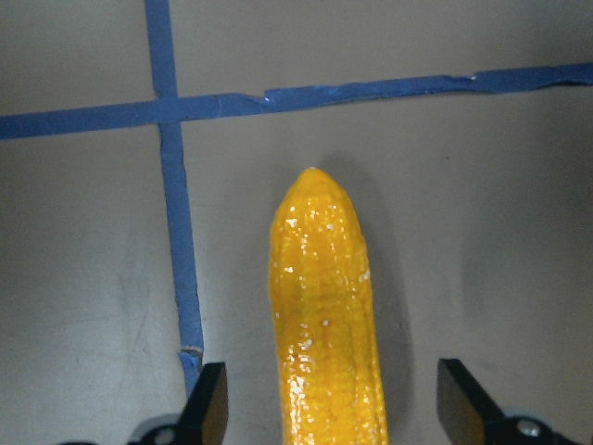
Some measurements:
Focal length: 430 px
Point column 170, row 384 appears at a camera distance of 19.1 cm.
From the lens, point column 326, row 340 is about 15.6 cm away.
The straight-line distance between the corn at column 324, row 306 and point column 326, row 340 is 1.3 cm.
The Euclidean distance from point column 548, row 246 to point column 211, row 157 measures 15.1 cm.
